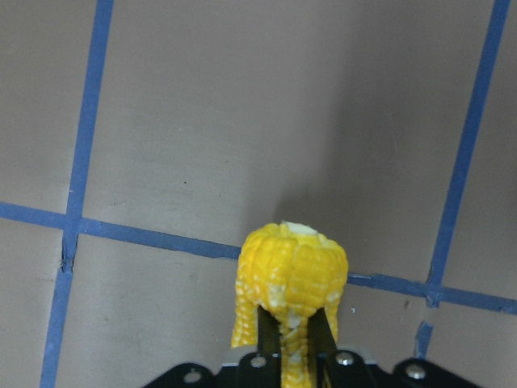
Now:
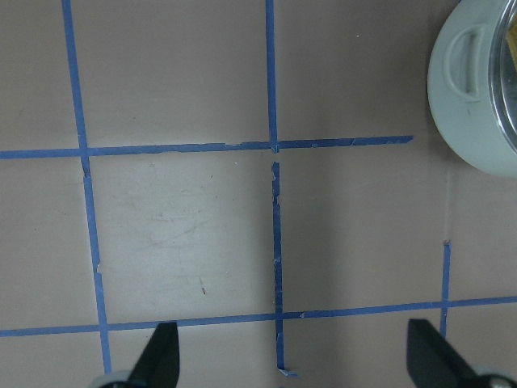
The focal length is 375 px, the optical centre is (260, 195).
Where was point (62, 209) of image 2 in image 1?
[2, 320]
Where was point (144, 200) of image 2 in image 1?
[161, 338]
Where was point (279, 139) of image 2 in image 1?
[445, 284]
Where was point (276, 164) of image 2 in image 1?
[428, 328]
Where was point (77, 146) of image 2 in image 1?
[62, 210]
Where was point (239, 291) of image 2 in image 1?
out of view
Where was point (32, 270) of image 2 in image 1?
out of view
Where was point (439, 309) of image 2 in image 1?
out of view
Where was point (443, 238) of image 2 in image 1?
out of view
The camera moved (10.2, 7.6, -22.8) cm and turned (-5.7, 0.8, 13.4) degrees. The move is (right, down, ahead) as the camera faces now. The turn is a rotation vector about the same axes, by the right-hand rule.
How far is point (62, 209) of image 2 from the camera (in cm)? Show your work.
Match in image 1: (2, 320)
Lens distortion: small
Corrected for the turn = (2, 320) rotated by (5.7, -0.8, -13.4) degrees = (34, 336)
Parallax in y = 336 - 209 = 127 px
Pixels from centre = 336 - 195 = 141 px
Depth = (focal length × move down - pixels from centre × move ahead) / parallax = (375 × 7.6 - 141 × (-22.8)) / 127 = (2850 - (-3214.8)) / 127 = 6064.8 / 127 = 47.8 cm
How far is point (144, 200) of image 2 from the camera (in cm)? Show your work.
Match in image 1: (161, 338)
Lens distortion: small
Corrected for the turn = (161, 338) rotated by (5.7, -0.8, -13.4) degrees = (189, 316)
Parallax in y = 316 - 200 = 116 px
Pixels from centre = 316 - 195 = 121 px
Depth = (focal length × move down - pixels from centre × move ahead) / parallax = (375 × 7.6 - 121 × (-22.8)) / 116 = (2850 - (-2758.8)) / 116 = 5608.8 / 116 = 48.4 cm
